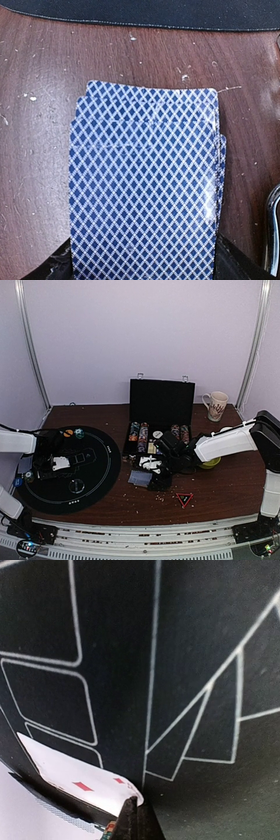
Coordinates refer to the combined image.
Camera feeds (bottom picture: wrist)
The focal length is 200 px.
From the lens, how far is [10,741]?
119mm

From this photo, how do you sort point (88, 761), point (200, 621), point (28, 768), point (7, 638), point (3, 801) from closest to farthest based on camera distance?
point (200, 621), point (7, 638), point (88, 761), point (28, 768), point (3, 801)

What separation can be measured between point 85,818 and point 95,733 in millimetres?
157

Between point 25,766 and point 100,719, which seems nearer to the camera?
point 100,719

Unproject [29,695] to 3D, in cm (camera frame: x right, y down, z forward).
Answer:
(-4.6, -0.2, 7.3)

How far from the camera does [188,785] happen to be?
70mm

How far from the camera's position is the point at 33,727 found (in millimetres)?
88

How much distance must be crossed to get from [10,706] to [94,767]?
2.11 inches

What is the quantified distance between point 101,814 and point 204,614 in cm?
15.7

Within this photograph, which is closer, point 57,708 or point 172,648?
point 172,648

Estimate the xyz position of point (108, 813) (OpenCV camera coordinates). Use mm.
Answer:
(-23, 84, 128)

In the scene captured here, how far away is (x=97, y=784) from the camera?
0.319ft

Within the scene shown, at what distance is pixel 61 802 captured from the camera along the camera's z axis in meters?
0.173

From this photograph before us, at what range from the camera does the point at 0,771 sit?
20.8 centimetres

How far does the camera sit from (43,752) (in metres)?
0.101

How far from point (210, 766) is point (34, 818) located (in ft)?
0.838

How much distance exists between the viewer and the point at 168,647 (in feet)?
0.136
